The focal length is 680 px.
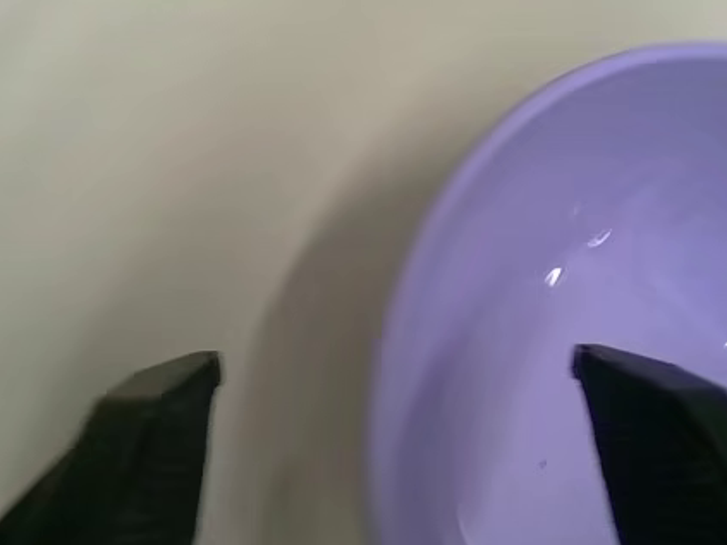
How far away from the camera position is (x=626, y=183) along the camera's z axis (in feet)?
0.43

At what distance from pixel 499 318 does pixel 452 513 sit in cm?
3.8

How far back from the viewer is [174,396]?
3.15 inches

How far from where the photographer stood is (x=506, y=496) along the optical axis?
0.12 m

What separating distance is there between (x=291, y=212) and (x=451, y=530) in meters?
0.07

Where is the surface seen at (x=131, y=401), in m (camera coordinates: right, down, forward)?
(-0.026, 0.015, 0.076)

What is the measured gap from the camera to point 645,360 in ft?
0.30

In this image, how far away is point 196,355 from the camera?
0.324 ft

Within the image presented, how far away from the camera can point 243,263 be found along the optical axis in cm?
14.2

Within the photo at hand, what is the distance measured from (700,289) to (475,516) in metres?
0.07

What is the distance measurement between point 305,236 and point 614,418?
78 millimetres

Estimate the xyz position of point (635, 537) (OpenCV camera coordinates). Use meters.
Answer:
(0.034, 0.033, 0.081)

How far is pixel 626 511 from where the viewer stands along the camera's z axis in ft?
0.27

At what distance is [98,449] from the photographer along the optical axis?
6.8 centimetres

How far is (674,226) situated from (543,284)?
0.101 feet

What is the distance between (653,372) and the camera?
3.26 inches

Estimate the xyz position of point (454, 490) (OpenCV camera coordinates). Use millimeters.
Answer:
(16, 39, 119)
